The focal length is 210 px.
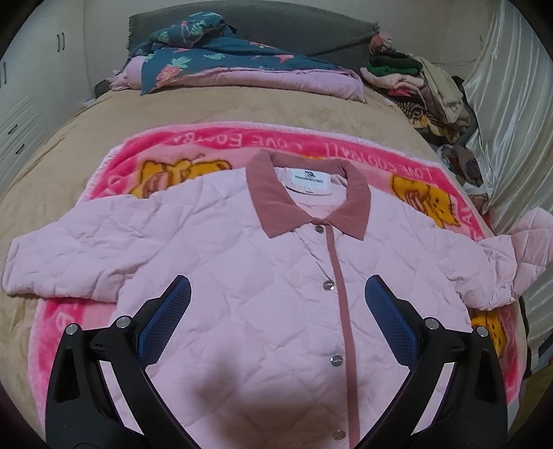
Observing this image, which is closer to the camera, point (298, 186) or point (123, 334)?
point (123, 334)

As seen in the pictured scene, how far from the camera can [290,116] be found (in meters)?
0.68

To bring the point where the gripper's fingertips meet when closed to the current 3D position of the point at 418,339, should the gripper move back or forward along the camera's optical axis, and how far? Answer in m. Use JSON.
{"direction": "back", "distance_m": 0.075}

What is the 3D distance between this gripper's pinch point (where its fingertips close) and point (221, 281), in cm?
14.0

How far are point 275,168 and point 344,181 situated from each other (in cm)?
13.9

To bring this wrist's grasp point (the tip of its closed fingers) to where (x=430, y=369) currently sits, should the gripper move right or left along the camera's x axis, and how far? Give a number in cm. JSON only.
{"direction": "right", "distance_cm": 4.8}

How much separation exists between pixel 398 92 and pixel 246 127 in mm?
1281

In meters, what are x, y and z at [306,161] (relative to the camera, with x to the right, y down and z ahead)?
(0.062, -0.121, 0.428)

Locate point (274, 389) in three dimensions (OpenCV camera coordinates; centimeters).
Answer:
(-0.2, 17.5, 16.7)

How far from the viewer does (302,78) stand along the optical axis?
0.89m

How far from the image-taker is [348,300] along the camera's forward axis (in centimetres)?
25.1

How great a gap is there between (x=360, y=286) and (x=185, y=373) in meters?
0.24

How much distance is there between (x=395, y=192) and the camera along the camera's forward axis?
452 millimetres

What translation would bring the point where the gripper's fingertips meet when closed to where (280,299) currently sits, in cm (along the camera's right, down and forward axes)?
(0.6, 6.1, 11.3)

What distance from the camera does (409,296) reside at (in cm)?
25.5

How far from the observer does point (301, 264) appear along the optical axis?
0.921ft

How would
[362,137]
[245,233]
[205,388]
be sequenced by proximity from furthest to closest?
1. [362,137]
2. [245,233]
3. [205,388]

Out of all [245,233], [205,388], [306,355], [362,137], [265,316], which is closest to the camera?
[205,388]

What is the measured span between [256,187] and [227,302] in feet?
0.62

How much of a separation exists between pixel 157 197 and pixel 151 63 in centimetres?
106.8

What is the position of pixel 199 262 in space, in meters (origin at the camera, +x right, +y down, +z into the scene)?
(-0.099, 0.055, 0.257)

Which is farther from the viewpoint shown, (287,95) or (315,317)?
(287,95)

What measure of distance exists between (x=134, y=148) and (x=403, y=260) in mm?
624

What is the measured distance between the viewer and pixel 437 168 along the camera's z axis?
59.0 cm

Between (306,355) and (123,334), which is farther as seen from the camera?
(306,355)

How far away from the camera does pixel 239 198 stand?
0.34 metres

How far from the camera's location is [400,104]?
1164mm
